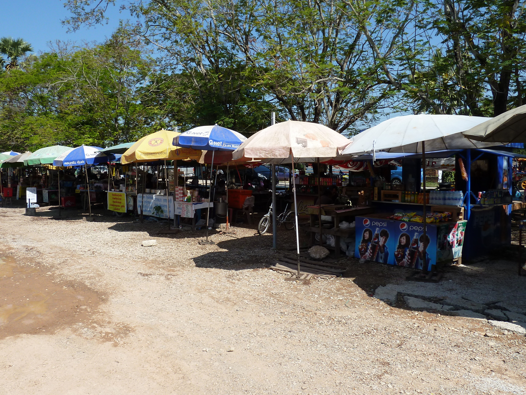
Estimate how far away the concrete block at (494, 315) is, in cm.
489.8
